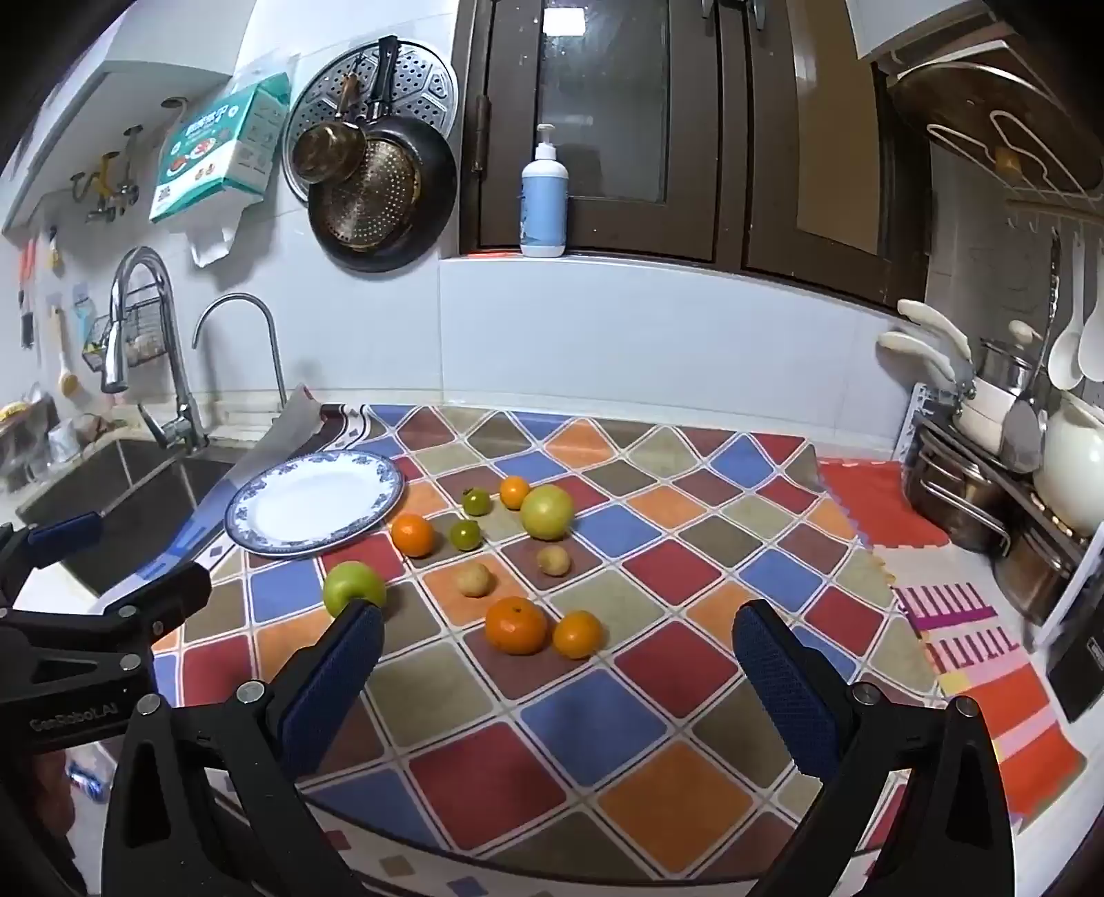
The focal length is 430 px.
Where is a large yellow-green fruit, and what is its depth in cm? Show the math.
Pixel: (546, 509)
Opposite edges: (536, 538), (556, 486)
Span in pixels = √((556 - 536)² + (538 - 486)²) = 56 px
True span ≈ 5.1 cm
Depth = focal length · true span / span in pixels = 430 · 5.1 / 56 = 39.2 cm
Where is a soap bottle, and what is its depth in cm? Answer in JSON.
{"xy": [542, 179], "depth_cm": 43.6}
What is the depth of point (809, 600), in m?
0.324
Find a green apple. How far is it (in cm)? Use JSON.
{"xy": [350, 580], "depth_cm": 27.3}
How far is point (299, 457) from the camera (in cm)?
49.2
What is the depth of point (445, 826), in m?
0.164
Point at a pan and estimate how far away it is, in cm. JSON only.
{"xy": [377, 219], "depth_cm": 43.1}
